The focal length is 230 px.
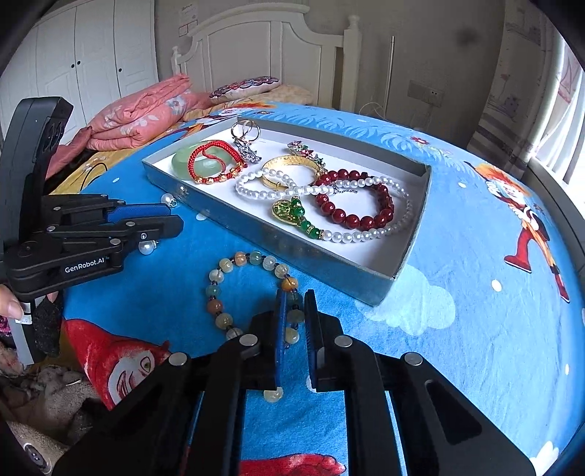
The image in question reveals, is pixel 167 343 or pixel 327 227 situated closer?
pixel 167 343

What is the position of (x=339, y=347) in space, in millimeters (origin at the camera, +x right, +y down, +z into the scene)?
(16, 38, 74)

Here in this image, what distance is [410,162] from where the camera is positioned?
21.3cm

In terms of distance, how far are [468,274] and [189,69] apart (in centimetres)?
205.6

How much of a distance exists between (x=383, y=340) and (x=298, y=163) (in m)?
0.201

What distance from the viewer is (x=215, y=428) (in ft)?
0.129

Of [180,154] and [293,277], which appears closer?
[293,277]

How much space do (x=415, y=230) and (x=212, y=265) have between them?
0.461 ft

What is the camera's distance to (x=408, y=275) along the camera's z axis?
0.480 feet

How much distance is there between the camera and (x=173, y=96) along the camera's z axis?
0.916 metres

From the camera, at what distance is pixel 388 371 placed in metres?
0.067

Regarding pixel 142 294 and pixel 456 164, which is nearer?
pixel 142 294

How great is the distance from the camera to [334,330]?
8.8cm

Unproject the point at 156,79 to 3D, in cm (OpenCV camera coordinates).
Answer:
(-139.0, -163.3, 150.3)

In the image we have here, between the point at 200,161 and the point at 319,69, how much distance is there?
1.111 meters

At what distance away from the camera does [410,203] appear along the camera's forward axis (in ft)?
0.628

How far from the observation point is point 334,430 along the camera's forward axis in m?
0.082

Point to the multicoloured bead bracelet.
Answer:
[215,290]
